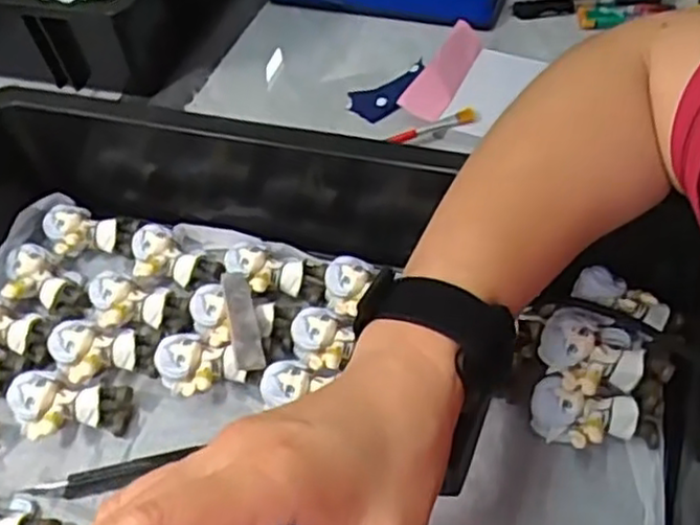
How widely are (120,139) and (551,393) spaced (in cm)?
31.9

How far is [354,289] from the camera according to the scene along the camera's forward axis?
0.412 metres

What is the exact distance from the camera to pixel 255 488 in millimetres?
208

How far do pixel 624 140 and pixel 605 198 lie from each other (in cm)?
2.5

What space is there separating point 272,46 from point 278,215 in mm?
232

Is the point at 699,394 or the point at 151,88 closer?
the point at 699,394

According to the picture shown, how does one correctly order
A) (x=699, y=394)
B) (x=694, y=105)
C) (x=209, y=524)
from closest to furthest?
(x=209, y=524) < (x=694, y=105) < (x=699, y=394)

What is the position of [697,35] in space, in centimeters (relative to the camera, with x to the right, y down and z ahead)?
(14.6, -9.6, 30.1)

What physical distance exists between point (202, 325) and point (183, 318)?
0.019m

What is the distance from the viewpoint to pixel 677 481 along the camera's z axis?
1.156 feet

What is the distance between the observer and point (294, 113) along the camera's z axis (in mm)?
544

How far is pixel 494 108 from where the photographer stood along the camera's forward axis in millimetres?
492

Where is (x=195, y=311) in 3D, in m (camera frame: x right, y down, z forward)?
(-0.086, 0.027, 0.413)

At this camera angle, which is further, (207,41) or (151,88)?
(207,41)

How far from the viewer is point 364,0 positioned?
553 mm

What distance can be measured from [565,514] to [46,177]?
0.366 metres

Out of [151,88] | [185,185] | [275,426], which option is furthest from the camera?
[151,88]

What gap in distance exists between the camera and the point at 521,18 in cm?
53.6

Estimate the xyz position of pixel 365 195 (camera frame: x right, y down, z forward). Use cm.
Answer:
(1.0, -4.1, 44.6)

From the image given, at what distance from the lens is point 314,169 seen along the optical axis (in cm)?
45.2

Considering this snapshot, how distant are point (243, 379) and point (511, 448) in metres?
0.145

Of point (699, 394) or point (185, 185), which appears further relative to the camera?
point (185, 185)

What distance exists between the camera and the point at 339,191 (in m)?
0.450
